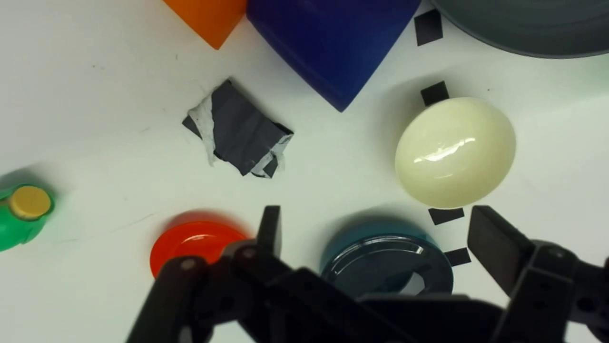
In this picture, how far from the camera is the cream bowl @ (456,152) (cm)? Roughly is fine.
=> Somewhere near 26 centimetres.
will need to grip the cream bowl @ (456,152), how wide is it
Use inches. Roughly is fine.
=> Just about 3 inches.
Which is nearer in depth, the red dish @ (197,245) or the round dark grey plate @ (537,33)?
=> The round dark grey plate, by the look of it.
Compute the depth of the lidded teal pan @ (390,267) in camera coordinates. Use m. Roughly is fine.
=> Roughly 0.29 metres from the viewpoint.
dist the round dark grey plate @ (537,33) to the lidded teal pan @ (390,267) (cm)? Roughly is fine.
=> Just about 19 centimetres.
